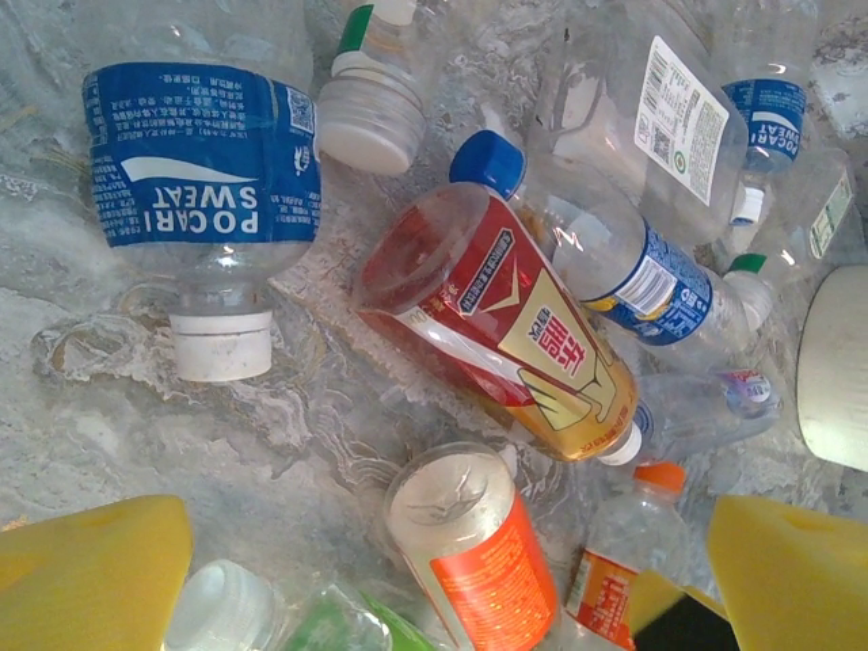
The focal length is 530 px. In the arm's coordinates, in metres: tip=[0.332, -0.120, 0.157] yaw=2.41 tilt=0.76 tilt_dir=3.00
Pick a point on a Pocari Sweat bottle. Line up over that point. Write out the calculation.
Pocari Sweat bottle: pixel (204, 148)
Spot straight below the gripper: (221, 401)
Offset right in the picture: about -0.020 m
Offset up in the picture: about 0.080 m
Picture right, in the arm's axes = (cos(yaw), sin(yaw)) = (cos(2.41), sin(2.41)) = (-0.744, 0.668)
Picture up, in the arm's axes = (-sin(yaw), cos(yaw)) = (-0.668, -0.744)
Move = offset right * picture right + offset up * picture up = -0.020 * (-0.744, 0.668) + 0.080 * (-0.668, -0.744) = (-0.039, -0.073) m
Target = tip + move = (0.332, -0.120) + (-0.039, -0.073) = (0.293, -0.193) m
Length of the move = sqrt((-0.039)^2 + (-0.073)^2) = 0.083 m
Lined up before the move (within 0.02 m)? 0.083 >= 0.02, so no
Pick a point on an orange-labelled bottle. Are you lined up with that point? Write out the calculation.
Orange-labelled bottle: pixel (482, 549)
Spot straight below the gripper: (221, 401)
Offset right in the picture: about 0.082 m
Offset up in the picture: about -0.060 m
Picture right, in the arm's axes = (cos(yaw), sin(yaw)) = (cos(2.41), sin(2.41)) = (-0.744, 0.668)
Picture up, in the arm's axes = (-sin(yaw), cos(yaw)) = (-0.668, -0.744)
Move = offset right * picture right + offset up * picture up = 0.082 * (-0.744, 0.668) + (-0.060) * (-0.668, -0.744) = (-0.021, 0.099) m
Target = tip + move = (0.332, -0.120) + (-0.021, 0.099) = (0.311, -0.021) m
Length of the move = sqrt((-0.021)^2 + 0.099^2) = 0.101 m
Lined up (within 0.02 m)? 0.101 >= 0.02, so no
